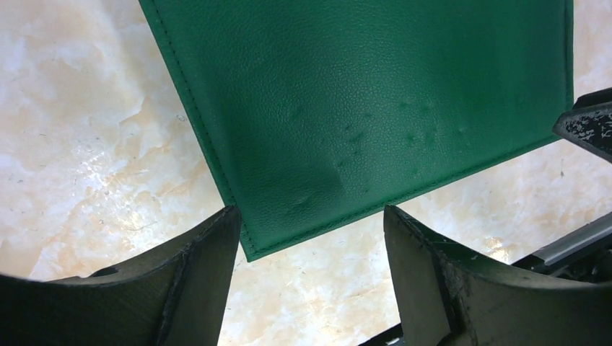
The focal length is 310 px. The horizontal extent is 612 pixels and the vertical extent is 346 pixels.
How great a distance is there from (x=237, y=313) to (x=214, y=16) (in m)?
0.257

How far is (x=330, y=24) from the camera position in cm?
15.0

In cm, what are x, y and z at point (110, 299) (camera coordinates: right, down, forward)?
(-3.5, 2.2, 5.3)

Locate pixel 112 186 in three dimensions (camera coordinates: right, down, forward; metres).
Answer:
(-0.150, 0.010, 0.234)

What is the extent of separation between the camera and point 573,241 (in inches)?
14.65

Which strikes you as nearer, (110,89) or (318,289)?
(110,89)

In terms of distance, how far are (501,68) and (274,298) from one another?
0.261m

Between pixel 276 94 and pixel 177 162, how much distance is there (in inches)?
4.97

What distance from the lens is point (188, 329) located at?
87mm

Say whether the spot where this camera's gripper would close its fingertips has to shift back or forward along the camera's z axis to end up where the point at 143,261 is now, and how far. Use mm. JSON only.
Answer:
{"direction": "back", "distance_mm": 67}

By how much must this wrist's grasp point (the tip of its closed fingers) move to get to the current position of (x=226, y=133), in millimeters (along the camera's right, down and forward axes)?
(-42, -39, 5)

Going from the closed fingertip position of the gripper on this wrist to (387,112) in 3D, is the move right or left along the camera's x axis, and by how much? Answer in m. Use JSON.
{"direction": "right", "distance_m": 0.041}

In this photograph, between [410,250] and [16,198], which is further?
[16,198]

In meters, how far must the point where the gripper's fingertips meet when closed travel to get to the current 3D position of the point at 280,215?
0.028

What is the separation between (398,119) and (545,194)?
28.1 cm

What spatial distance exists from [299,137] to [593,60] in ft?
1.101

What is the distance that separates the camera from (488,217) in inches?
13.14

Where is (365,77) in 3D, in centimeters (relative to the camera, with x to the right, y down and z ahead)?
(2.8, -4.9, 16.1)

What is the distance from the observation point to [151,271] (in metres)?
0.073

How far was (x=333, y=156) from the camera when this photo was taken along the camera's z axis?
16.8 cm

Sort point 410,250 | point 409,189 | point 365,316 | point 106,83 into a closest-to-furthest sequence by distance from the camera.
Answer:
point 410,250 → point 409,189 → point 106,83 → point 365,316

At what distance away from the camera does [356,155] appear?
0.562 ft

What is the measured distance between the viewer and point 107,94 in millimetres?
216

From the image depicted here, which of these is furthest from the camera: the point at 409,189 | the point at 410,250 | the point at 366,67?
the point at 409,189

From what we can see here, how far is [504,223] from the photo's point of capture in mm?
342

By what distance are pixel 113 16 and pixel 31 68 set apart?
2.47 inches

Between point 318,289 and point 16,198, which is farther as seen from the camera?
point 318,289
